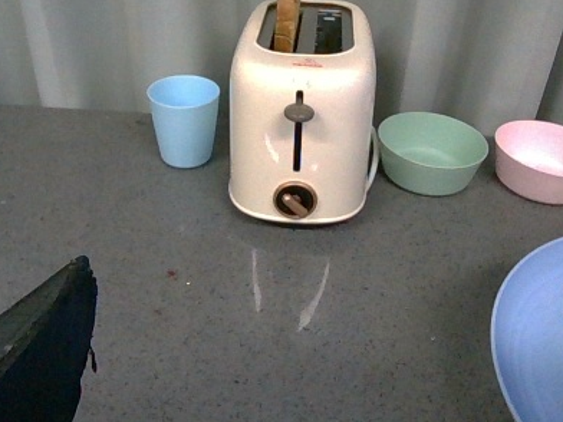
Which way could the blue cup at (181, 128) slide in the image and risk hitting the toaster, left or right?
right
Sweeping the toaster farther from the blue cup: fingers go on which side of the toaster, left or right, in the camera view?
left
